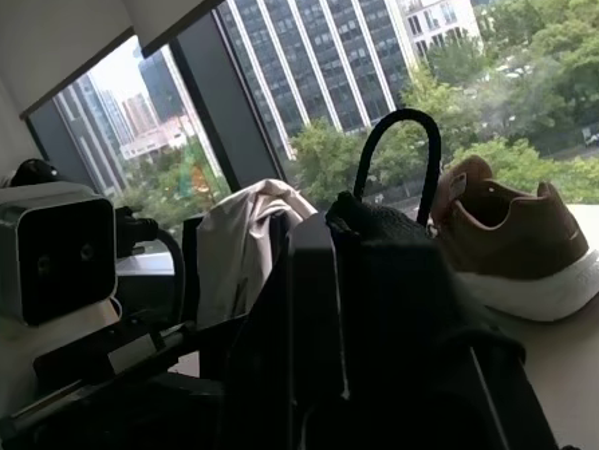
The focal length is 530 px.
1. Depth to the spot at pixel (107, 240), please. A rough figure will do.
19 cm
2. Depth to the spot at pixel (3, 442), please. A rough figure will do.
18 cm
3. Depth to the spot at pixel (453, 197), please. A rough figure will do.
49 cm
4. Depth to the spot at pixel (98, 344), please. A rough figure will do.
18 cm
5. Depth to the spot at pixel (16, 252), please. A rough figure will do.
17 cm
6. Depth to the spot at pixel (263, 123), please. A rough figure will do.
131 cm
